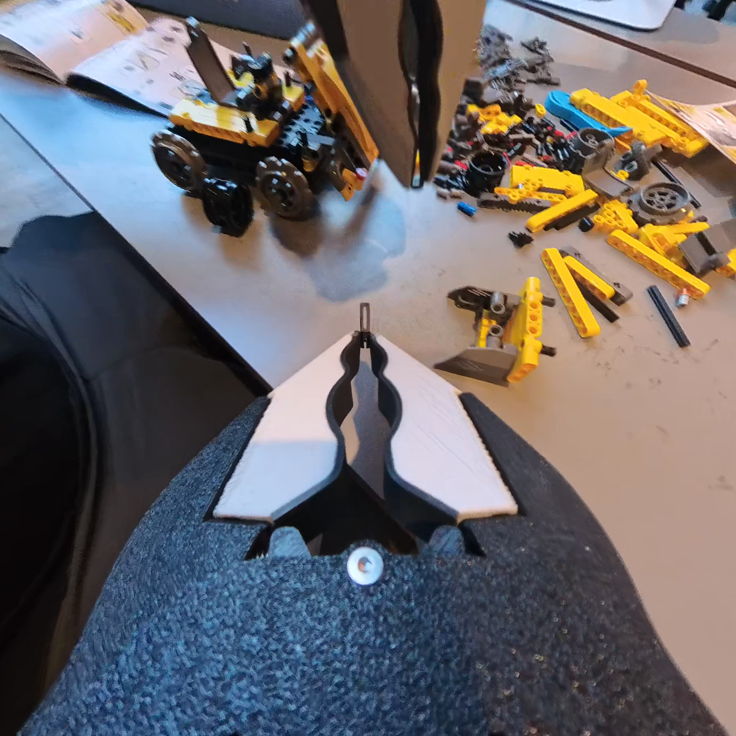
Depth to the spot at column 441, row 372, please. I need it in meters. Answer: 0.183 m.
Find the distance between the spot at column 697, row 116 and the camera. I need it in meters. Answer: 0.303 m.
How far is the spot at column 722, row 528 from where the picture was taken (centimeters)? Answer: 15.1 cm.
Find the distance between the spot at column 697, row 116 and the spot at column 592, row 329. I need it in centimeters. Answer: 31.1 cm.
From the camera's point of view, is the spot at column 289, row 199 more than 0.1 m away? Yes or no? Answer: Yes.
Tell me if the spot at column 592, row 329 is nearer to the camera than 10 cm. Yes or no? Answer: No.
